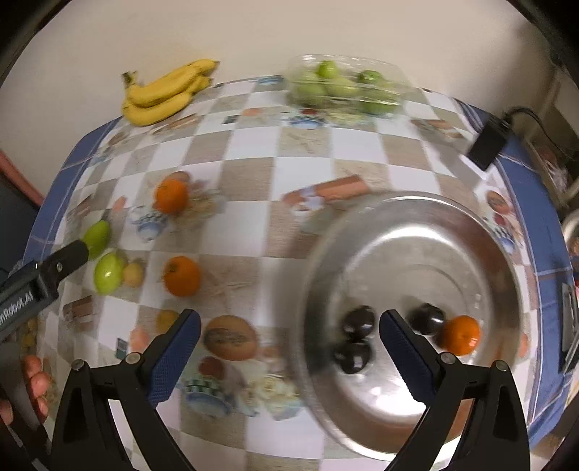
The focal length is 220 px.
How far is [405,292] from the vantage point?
0.569ft

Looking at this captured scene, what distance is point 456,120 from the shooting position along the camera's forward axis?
0.863ft

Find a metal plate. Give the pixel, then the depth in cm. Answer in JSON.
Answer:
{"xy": [415, 253], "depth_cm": 18.4}

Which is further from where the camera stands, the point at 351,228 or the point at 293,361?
the point at 351,228

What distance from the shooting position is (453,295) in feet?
0.54

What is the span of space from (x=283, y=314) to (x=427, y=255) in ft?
0.47

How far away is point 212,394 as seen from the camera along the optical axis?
0.504 feet

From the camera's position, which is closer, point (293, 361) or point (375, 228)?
point (293, 361)

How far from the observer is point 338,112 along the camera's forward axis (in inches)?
10.65

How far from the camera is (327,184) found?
8.76 inches

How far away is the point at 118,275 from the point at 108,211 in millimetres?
137

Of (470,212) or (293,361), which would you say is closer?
(293,361)

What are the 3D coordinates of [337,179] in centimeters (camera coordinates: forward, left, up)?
(22.4, -5.3, 7.5)

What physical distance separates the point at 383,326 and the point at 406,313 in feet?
0.28

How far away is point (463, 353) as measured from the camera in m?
0.12

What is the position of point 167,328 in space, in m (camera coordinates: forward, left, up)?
(0.163, 0.105, -0.068)

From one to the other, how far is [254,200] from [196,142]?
14.9cm

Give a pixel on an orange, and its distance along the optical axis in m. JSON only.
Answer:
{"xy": [460, 334], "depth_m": 0.128}

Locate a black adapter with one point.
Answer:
(486,144)

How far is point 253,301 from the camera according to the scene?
18.6 centimetres
